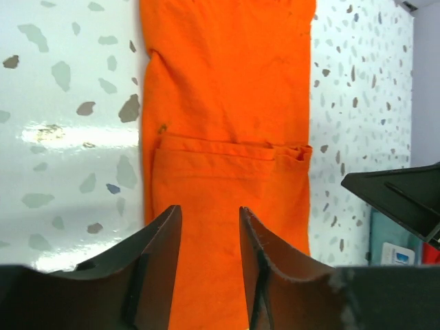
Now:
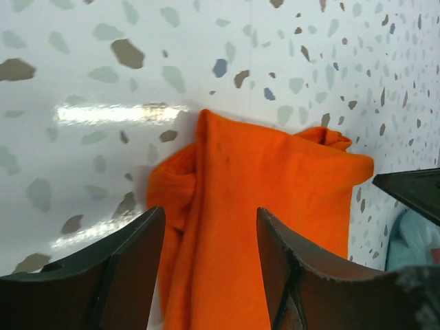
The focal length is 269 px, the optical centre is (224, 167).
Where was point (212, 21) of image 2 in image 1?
out of view
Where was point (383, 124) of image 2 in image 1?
[355, 98]
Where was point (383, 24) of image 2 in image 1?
[348, 12]
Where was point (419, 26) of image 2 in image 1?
[380, 22]
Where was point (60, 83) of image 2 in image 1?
out of view
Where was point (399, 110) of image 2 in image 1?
[369, 89]
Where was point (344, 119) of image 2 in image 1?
[319, 83]
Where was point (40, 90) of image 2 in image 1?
out of view
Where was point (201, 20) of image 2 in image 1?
out of view
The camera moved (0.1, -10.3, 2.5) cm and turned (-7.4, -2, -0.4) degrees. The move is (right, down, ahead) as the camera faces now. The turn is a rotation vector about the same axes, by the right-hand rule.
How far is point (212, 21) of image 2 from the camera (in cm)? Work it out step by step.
In image 1: out of view, so can't triangulate
Depth by eye ≈ 20.0 cm
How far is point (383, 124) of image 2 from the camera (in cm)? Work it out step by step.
In image 1: (355, 98)
Lens distortion: small
Corrected for the turn = (355, 98) rotated by (7.4, 2, 0.4) degrees = (374, 59)
Parallax in y = 59 − 124 = -65 px
Pixels from centre = 59 − 167 = -108 px
Depth = (focal length × move down − pixels from centre × move ahead) ÷ parallax = (269 × (-10.3) − (-108) × 2.5) ÷ (-65) = (-2770.7 − (-270)) ÷ (-65) = -2500.7 ÷ (-65) = 38.5 cm
